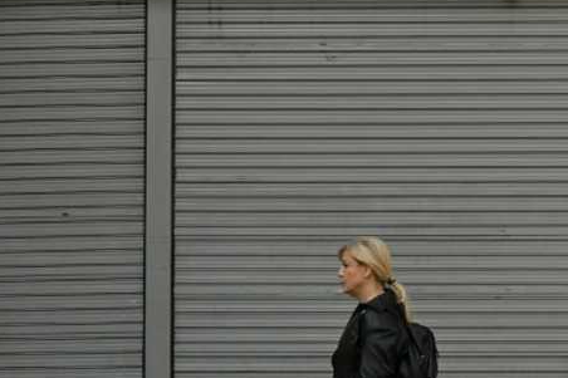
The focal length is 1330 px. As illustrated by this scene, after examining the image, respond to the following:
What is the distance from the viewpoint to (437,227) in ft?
35.6

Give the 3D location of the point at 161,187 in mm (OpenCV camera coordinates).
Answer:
(-987, -11, 11007)

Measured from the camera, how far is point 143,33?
36.6 ft

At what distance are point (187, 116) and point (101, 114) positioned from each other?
710 mm

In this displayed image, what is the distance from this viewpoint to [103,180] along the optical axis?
11.1m

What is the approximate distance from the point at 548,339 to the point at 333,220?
6.59 ft

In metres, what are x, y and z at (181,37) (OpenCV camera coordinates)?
(-0.84, -1.25, 11.12)

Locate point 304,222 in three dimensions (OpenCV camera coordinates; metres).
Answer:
(0.17, 0.28, 10.97)

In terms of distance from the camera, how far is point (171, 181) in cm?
1104

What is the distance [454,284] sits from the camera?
1078 cm

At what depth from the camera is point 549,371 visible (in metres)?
10.7

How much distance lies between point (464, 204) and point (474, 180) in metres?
0.21

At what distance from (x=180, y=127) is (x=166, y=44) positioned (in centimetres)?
69

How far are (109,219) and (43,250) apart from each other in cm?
61

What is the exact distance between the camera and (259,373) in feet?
36.0

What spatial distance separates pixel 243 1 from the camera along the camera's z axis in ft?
36.3

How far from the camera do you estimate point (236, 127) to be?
11.1 m

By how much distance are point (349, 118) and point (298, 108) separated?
43 cm
